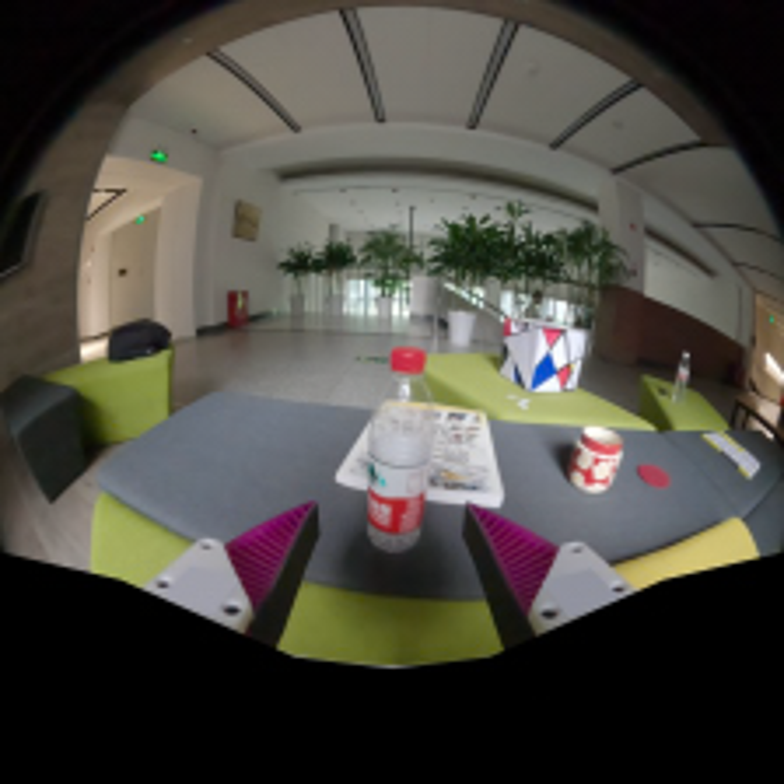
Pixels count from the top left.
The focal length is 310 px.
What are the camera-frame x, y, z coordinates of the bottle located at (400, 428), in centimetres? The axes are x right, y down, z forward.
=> (0.7, 3.4, 27.3)
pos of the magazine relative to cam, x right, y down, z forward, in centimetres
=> (11.5, 12.3, 47.5)
